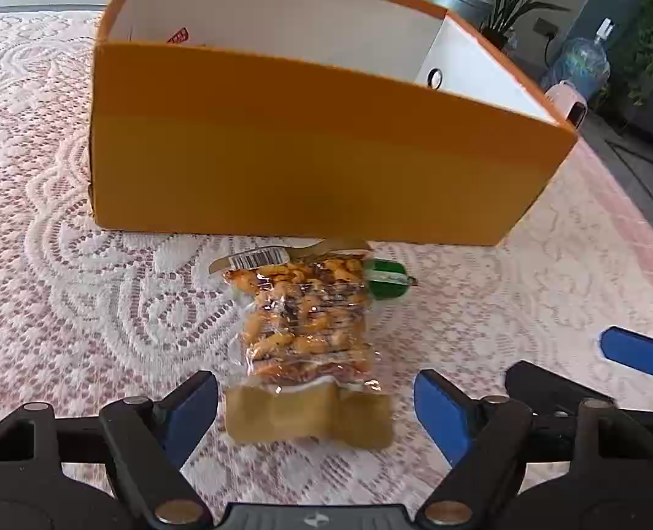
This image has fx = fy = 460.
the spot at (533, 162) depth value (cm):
28.1
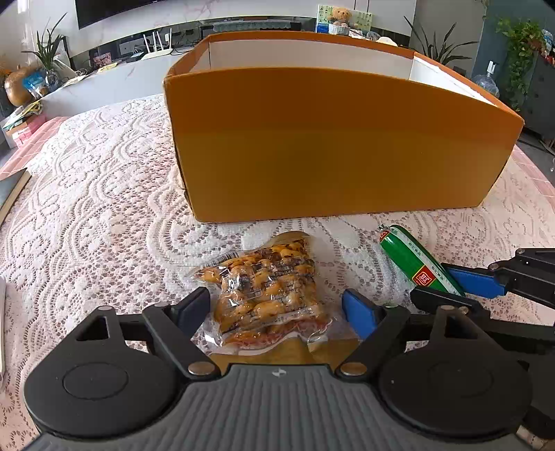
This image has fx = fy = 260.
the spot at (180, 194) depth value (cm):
22.0
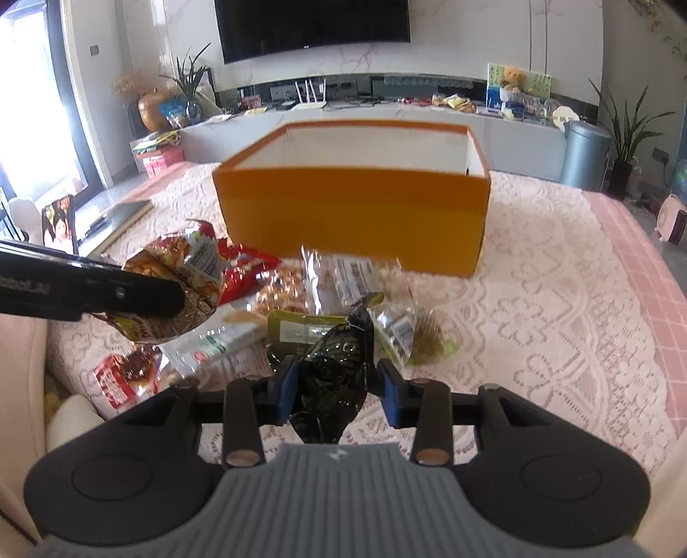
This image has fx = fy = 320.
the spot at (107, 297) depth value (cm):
10.1
